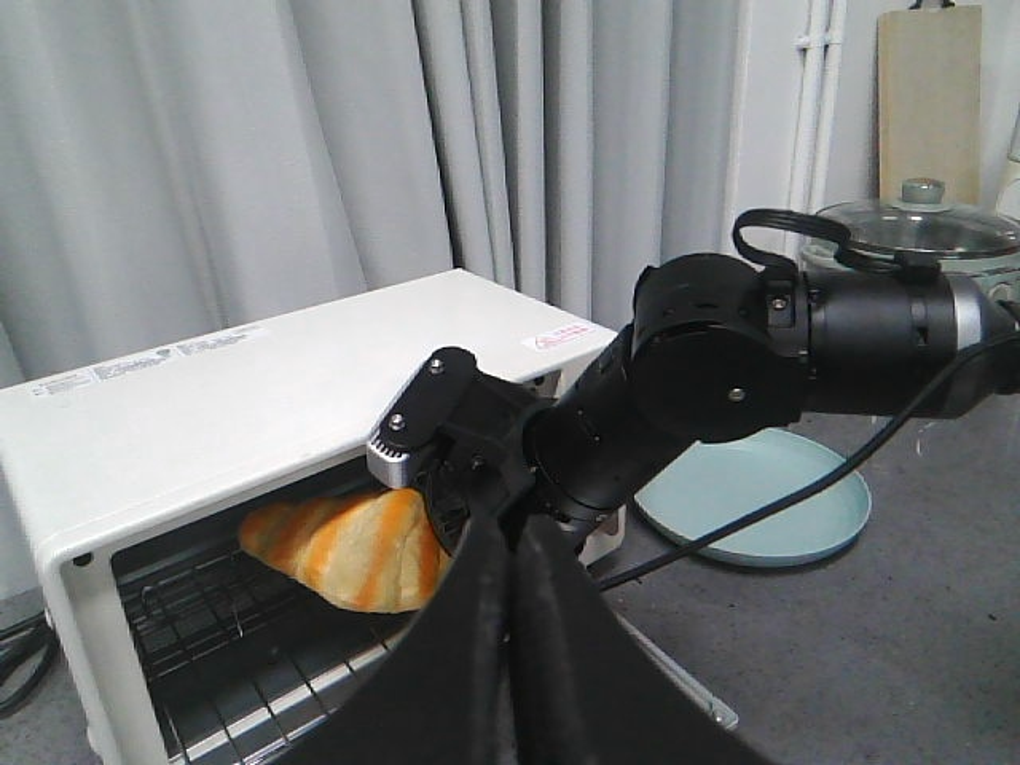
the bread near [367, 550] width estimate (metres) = 0.070
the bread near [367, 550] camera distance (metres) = 0.458
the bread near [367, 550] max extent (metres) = 0.109
